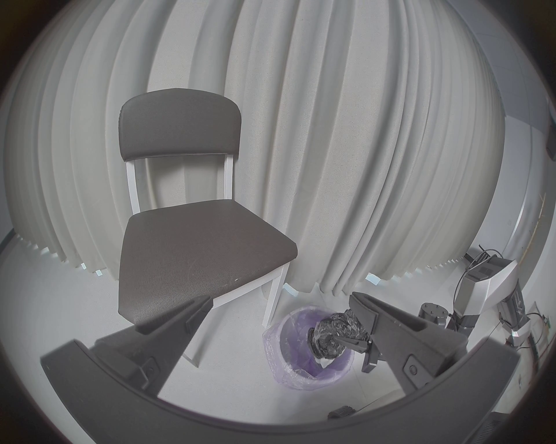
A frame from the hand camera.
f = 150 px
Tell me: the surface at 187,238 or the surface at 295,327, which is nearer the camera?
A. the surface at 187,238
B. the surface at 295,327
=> A
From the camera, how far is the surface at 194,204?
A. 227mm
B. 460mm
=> B
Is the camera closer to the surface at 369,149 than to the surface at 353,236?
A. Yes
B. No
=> A
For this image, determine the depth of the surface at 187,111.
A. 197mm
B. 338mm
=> B
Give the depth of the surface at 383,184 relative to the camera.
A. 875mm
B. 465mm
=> B
